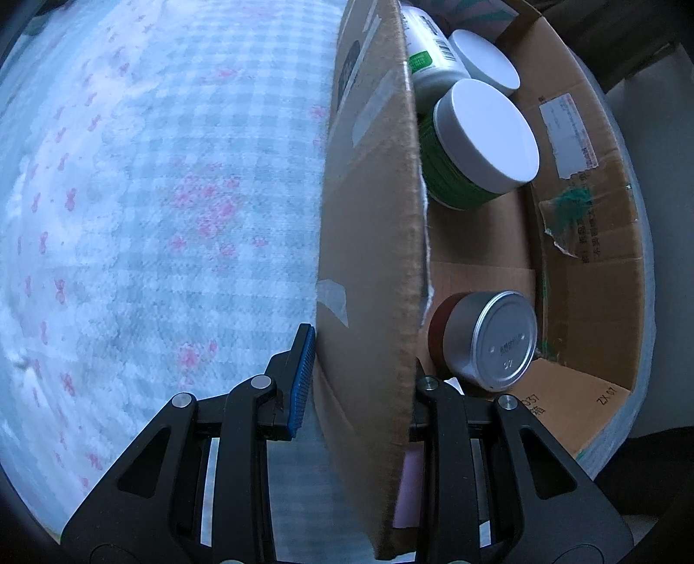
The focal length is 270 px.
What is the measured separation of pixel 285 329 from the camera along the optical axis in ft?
0.418

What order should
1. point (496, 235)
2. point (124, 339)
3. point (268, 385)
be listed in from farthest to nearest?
1. point (496, 235)
2. point (124, 339)
3. point (268, 385)

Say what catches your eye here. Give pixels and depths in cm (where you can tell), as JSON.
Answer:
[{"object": "pale checked bedspread", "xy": [151, 217], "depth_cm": 11.5}, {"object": "green label", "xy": [420, 62], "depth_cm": 11.5}, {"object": "white lid", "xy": [482, 143], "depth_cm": 10.4}, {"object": "cardboard box", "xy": [373, 243], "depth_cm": 7.2}, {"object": "dark red band", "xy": [438, 331]}]

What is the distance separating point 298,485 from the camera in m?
0.120

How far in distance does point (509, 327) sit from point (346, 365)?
3.47 inches

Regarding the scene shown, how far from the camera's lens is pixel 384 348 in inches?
2.48

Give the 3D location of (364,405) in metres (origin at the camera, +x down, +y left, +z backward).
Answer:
(0.038, -0.005, -0.070)

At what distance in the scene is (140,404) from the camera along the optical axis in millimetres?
102

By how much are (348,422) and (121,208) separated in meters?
0.159

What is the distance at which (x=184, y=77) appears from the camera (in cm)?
12.3

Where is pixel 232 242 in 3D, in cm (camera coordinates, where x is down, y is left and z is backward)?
(-1.5, 5.8, -12.5)

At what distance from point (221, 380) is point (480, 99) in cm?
19.9

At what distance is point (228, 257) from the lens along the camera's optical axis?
124 mm

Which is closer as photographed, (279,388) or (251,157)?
(279,388)

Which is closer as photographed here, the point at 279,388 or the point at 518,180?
the point at 279,388

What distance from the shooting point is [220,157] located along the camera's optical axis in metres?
0.127

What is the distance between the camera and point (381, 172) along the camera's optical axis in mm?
69

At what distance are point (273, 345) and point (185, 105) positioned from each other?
15.7 cm
